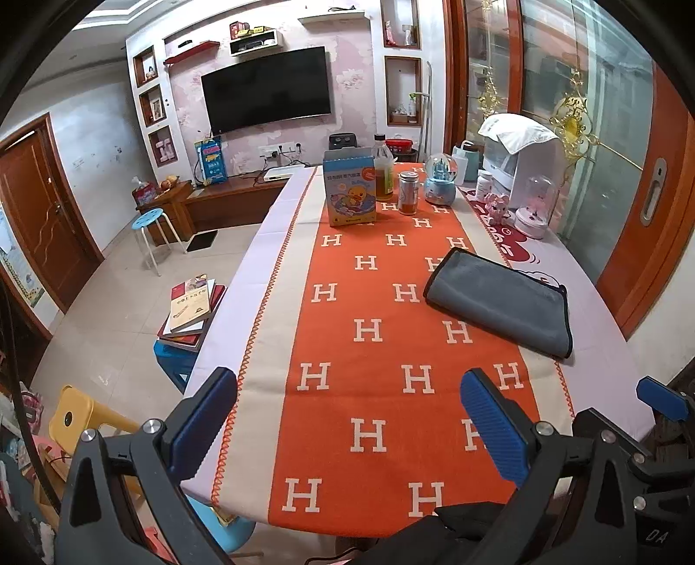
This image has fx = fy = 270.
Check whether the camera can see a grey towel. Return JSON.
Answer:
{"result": true}
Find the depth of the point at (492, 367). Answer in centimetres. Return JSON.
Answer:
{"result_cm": 35.9}
